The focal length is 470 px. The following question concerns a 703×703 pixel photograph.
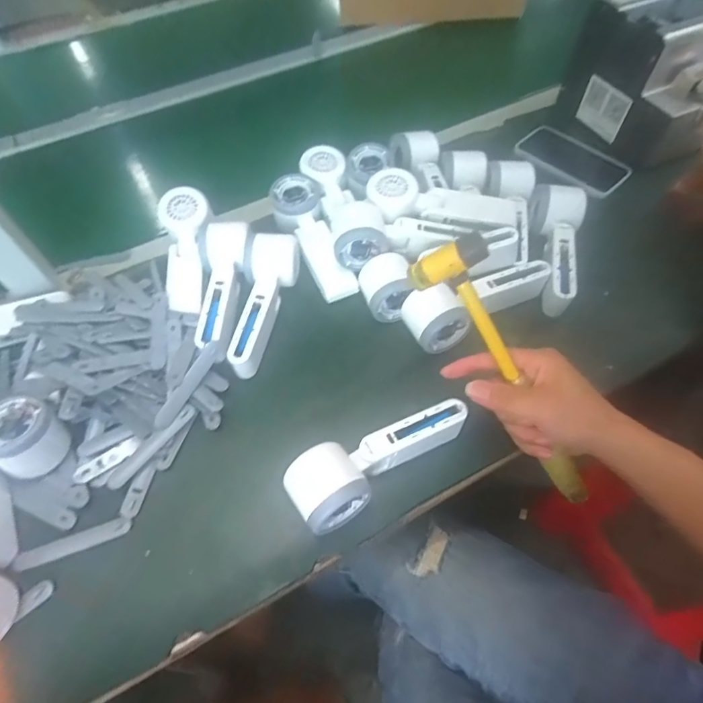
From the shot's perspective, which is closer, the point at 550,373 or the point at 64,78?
the point at 550,373

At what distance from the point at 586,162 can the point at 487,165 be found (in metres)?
0.183

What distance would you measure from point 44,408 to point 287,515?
0.232 m

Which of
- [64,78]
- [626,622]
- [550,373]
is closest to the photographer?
[550,373]

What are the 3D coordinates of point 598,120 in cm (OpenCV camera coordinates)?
(34.6, -32.3, 65.8)

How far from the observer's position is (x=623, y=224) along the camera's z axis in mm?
578

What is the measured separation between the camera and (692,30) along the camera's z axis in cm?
55.6

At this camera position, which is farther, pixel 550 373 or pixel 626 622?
pixel 626 622

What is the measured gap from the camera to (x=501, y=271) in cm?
49.8

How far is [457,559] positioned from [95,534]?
331mm

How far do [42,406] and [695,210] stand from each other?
0.724 metres

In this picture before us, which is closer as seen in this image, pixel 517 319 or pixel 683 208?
pixel 517 319

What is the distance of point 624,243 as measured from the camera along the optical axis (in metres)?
0.560

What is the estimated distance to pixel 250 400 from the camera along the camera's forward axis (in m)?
0.471

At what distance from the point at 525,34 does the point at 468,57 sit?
108 mm

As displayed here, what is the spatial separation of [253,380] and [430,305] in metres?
0.194

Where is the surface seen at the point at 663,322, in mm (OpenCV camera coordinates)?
(334, -31, 504)

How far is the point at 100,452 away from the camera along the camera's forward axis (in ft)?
1.414

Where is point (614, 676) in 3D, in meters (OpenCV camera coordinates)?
(0.225, 0.278, 0.402)

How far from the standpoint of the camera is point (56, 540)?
15.51 inches

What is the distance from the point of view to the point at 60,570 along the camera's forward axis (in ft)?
1.246

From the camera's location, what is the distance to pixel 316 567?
0.382m

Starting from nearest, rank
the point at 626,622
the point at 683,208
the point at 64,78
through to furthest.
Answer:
the point at 626,622 → the point at 683,208 → the point at 64,78
